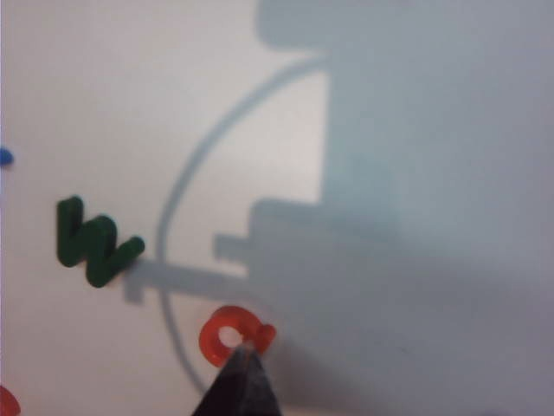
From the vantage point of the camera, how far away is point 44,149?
134 millimetres

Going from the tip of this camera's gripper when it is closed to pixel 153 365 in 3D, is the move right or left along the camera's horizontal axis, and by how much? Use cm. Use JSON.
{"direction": "left", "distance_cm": 3.8}

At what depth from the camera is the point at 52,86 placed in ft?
0.418

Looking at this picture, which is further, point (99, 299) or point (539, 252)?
point (99, 299)

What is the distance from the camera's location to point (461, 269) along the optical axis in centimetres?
10.6

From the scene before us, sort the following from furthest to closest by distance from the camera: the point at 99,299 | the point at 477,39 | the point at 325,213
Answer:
the point at 99,299 > the point at 325,213 > the point at 477,39

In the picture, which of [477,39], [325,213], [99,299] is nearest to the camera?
[477,39]

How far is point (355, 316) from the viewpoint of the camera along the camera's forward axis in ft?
0.387

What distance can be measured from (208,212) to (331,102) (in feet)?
0.165

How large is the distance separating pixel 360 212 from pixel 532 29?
0.058 m

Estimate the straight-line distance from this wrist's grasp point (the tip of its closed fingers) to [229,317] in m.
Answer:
0.033

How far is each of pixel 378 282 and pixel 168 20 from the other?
0.096 meters

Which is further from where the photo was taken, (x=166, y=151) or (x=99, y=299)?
(x=99, y=299)

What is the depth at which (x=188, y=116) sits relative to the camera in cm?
11.7

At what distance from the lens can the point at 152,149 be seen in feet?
0.404

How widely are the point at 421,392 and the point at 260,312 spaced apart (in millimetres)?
53

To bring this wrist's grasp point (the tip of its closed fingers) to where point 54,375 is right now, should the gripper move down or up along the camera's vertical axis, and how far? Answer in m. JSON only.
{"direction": "down", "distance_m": 0.032}

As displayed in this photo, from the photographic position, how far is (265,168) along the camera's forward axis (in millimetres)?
114

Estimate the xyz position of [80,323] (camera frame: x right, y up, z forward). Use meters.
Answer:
(-0.076, -0.044, 0.150)

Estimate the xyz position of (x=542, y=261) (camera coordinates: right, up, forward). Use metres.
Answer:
(0.066, -0.014, 0.100)

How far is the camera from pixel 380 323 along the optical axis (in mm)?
116

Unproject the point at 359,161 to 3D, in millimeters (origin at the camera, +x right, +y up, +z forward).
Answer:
(21, 12, 106)

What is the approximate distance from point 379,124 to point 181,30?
0.061m

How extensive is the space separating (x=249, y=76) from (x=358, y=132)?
0.034 m

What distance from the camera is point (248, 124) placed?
11.2 centimetres

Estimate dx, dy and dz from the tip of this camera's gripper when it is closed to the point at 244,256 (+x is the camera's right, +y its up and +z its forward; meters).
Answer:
(-0.003, 0.022, 0.028)
